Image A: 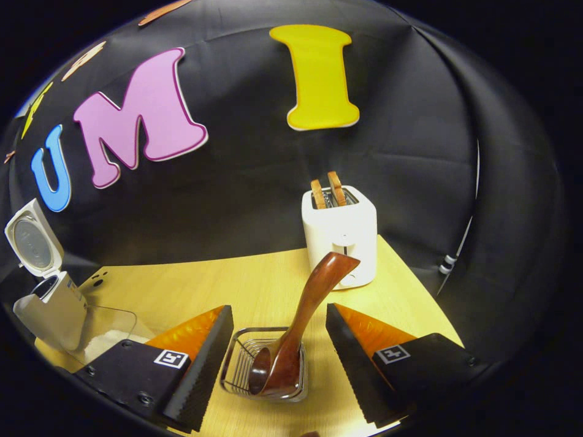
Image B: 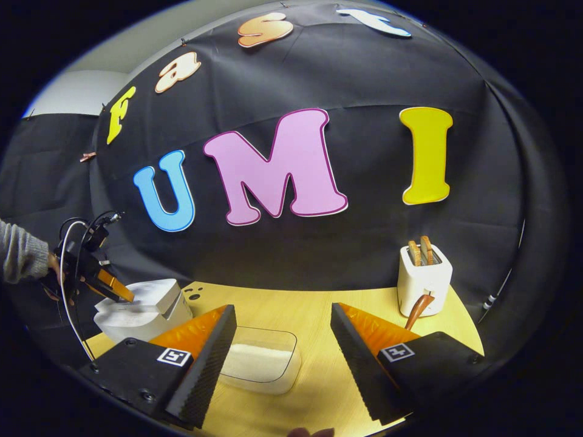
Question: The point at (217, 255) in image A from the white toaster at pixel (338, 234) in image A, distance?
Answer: 37.5 cm

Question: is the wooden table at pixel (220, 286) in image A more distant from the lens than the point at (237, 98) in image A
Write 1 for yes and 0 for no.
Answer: 1

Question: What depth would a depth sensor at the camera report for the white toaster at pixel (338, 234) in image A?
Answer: 28.4 cm

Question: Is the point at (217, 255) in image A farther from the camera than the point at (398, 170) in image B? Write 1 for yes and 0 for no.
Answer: 1

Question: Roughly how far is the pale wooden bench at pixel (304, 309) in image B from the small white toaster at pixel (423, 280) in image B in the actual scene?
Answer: 37.7 cm

